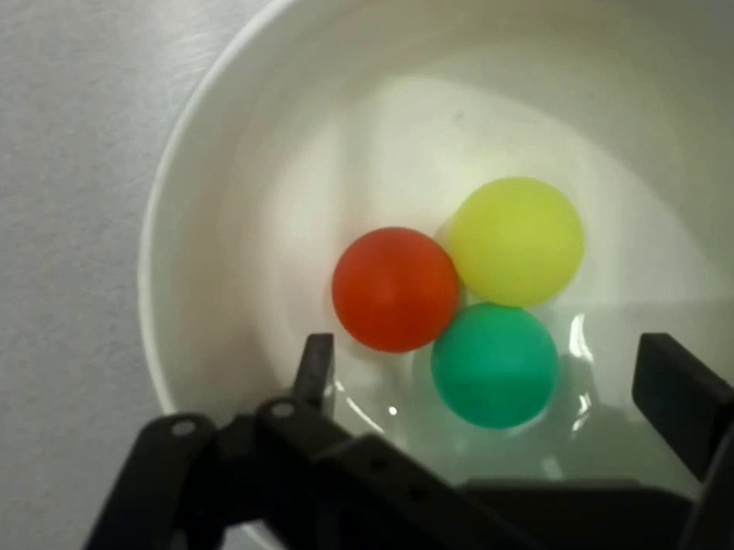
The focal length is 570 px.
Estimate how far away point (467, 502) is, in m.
0.08
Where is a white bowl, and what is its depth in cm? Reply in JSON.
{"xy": [675, 107], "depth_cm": 16.1}
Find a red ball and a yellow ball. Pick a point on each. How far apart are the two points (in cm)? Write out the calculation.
Red ball: at (396, 285), depth ≈ 16.8 cm
Yellow ball: at (516, 233), depth ≈ 16.5 cm
Gap across the image ≈ 3.8 cm
Depth gap = 16.8 - 16.5 = 0.3 cm
Total distance = sqrt(gap across the image^2 + depth gap^2) = sqrt(3.8^2 + 0.3^2) = 3.8 cm
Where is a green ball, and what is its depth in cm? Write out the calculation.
Location: (496, 362)
Edge pixels: (447, 328), (546, 405)
Span in the image = sqrt((546 - 447)^2 + (405 - 328)^2) = 125 px
True span ≈ 3.8 cm
Distance = focal length * true span / span in the image = 570 * 3.8 / 125 = 17.3 cm
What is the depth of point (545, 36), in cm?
16.5
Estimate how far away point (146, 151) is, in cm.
20.8
